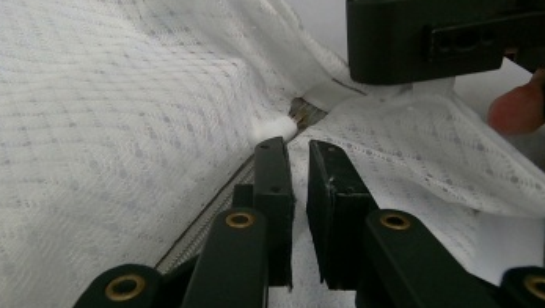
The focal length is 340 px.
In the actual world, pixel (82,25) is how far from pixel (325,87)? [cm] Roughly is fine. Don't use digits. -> nine centimetres
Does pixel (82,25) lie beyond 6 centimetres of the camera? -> yes
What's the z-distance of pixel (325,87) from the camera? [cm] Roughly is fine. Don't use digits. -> twelve centimetres
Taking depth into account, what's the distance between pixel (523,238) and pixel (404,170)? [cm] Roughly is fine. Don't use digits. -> six centimetres
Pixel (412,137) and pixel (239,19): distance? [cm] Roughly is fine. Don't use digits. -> seven centimetres
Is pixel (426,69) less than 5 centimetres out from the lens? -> no
